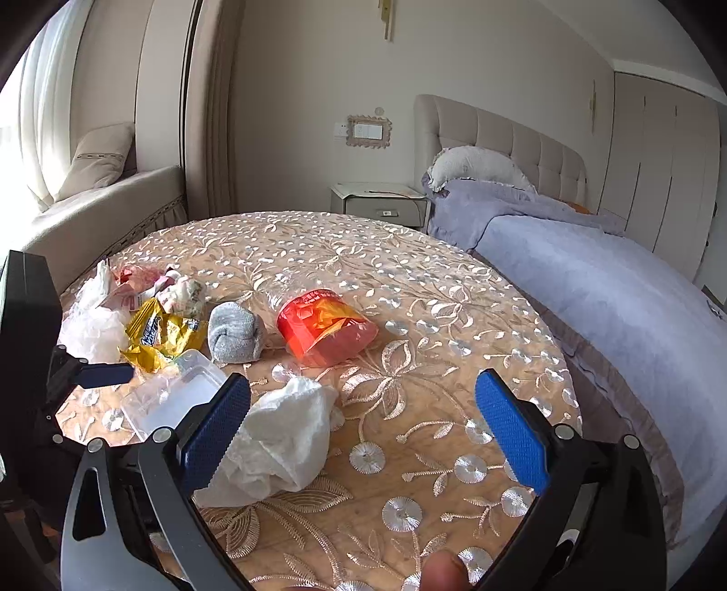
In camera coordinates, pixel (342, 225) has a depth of 562 millimeters.
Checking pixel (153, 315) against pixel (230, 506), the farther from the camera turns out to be pixel (153, 315).
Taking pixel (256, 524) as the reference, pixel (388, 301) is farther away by 215 millimeters.
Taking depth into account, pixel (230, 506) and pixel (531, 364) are 292 millimeters apart.
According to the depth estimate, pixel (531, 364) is 248 millimeters from the camera.
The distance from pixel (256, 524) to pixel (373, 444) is 98 millimeters.
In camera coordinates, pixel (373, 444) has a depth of 175 millimeters.
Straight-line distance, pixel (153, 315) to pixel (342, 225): 416 millimeters.
